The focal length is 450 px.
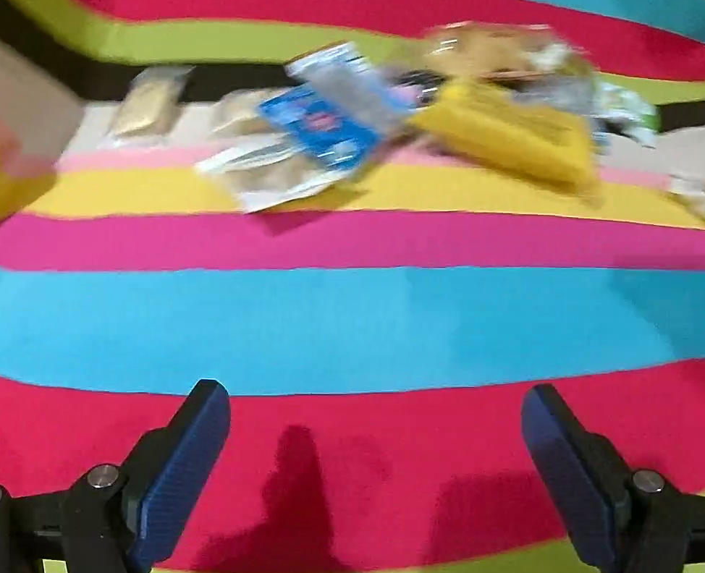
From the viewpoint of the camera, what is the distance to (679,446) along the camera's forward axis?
0.479ft

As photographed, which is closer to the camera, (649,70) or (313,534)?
(313,534)

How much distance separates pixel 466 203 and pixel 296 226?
9.8cm

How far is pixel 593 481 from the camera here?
70 mm

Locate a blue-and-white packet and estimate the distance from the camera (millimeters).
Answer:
(321, 121), 253 millimeters

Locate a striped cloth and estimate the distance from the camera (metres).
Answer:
(382, 309), 0.192 metres

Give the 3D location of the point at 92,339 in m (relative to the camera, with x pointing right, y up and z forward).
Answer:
(-0.114, -0.024, 0.171)

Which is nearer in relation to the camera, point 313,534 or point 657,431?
point 313,534

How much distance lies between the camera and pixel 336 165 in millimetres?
240

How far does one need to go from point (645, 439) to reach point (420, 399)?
0.327ft

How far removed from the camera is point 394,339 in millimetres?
182

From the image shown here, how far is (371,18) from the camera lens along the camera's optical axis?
0.34 meters

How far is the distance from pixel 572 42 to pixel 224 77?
33.4 cm

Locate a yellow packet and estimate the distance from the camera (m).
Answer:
(517, 132), 0.245 m

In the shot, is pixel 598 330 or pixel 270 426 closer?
pixel 270 426

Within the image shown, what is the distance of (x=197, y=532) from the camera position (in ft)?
0.41

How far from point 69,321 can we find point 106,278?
0.03 meters

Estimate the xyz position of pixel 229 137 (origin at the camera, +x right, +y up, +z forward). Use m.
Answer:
(-0.084, 0.100, 0.283)

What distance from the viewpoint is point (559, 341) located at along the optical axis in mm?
184

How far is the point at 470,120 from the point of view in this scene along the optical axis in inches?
9.89
